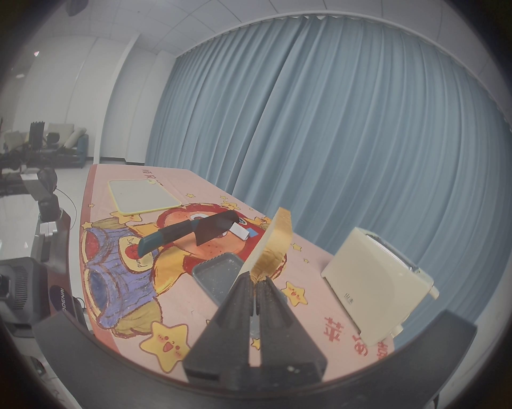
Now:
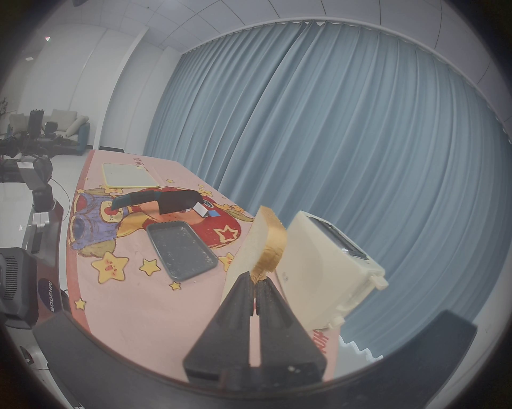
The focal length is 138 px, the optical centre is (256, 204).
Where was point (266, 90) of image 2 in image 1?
[275, 89]
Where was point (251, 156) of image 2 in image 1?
[264, 159]
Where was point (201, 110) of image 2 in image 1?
[205, 113]
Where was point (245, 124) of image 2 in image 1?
[255, 125]
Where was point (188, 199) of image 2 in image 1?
[223, 220]
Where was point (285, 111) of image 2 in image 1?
[297, 110]
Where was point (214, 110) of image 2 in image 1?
[219, 112]
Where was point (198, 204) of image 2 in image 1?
[234, 224]
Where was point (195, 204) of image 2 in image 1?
[231, 225]
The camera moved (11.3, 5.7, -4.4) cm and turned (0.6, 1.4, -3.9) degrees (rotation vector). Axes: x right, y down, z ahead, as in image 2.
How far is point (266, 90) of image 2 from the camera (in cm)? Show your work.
Match in image 1: (275, 89)
Lens distortion: too large to triangulate
Depth ≈ 101.1 cm
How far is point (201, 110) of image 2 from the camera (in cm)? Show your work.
Match in image 1: (205, 113)
Lens distortion: too large to triangulate
Depth ≈ 150.0 cm
